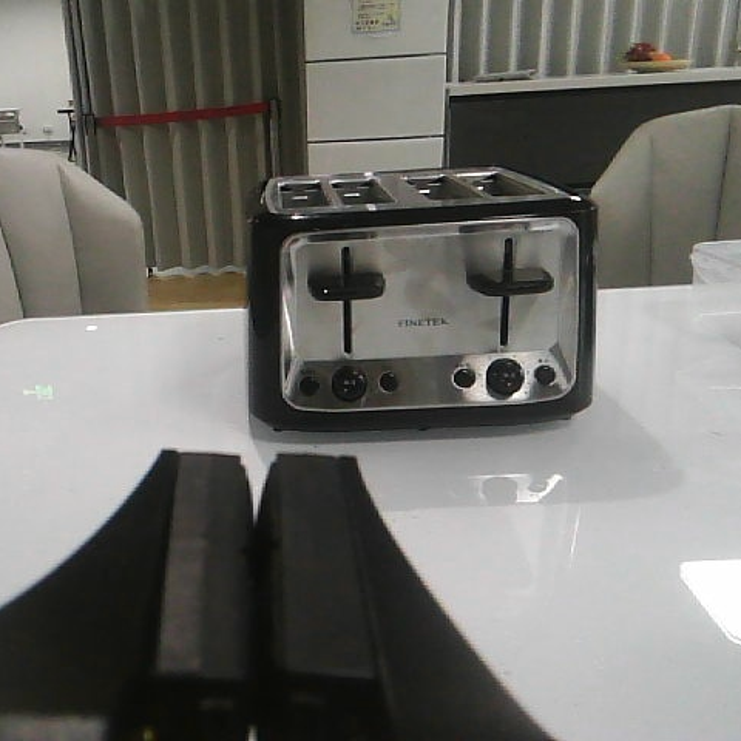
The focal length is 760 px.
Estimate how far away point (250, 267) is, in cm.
55.6
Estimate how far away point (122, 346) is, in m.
0.82
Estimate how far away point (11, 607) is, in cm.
7.5
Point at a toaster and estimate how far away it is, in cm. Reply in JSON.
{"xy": [426, 298], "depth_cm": 54.7}
